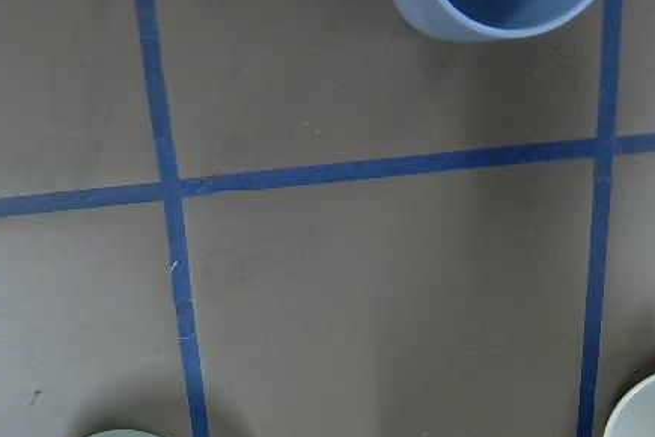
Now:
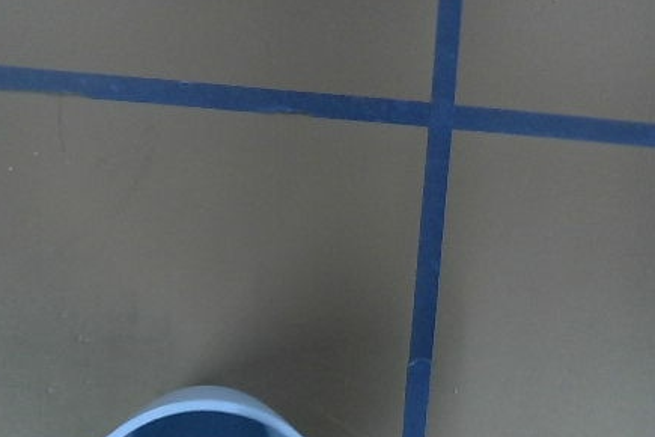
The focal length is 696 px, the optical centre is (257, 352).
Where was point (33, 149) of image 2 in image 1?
out of view
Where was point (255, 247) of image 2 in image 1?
out of view
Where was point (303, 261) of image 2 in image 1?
out of view
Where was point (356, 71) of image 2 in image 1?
out of view
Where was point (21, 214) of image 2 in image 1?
out of view
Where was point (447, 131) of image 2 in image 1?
out of view
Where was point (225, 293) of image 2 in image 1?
out of view
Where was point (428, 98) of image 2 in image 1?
out of view
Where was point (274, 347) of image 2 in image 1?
out of view
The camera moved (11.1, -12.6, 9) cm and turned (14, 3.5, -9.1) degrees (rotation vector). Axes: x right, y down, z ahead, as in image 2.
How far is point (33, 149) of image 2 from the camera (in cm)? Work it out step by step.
Same point in image 1: out of view, so can't triangulate
Depth ≈ 28.0 cm
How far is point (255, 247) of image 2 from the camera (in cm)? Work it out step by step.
Same point in image 1: out of view, so can't triangulate
Depth ≈ 28.8 cm
